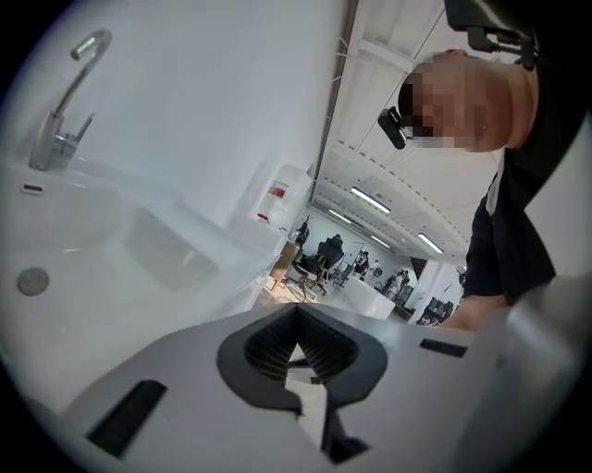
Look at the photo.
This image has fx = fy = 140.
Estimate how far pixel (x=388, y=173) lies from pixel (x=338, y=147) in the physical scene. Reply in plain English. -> Roughly 1.20m.
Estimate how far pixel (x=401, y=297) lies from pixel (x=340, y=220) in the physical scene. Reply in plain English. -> Roughly 4.50m.
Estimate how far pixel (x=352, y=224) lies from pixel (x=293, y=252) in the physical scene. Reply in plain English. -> Roughly 4.76m.
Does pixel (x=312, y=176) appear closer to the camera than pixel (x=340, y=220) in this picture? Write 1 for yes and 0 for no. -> 1
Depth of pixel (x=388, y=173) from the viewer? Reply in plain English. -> Its depth is about 2.45m.
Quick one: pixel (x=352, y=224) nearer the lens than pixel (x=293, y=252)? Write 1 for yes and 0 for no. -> 0
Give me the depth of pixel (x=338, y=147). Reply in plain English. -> Pixel (x=338, y=147) sits about 2.52m away.
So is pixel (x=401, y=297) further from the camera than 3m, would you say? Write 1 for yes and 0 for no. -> 1
